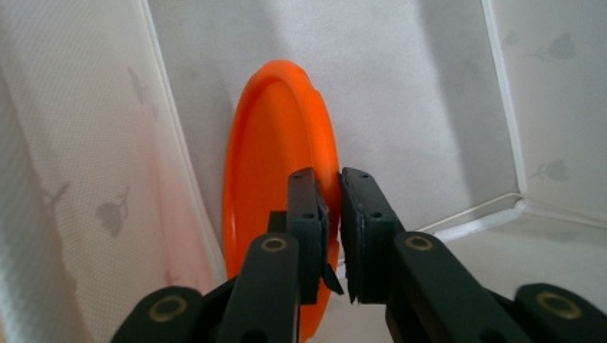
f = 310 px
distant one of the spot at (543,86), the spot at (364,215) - the spot at (543,86)
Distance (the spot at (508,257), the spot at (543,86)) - 13.6cm
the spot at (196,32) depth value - 23.0cm
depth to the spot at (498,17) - 25.7cm
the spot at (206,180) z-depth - 23.8cm
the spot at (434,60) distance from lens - 25.7cm
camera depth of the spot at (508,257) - 24.0cm
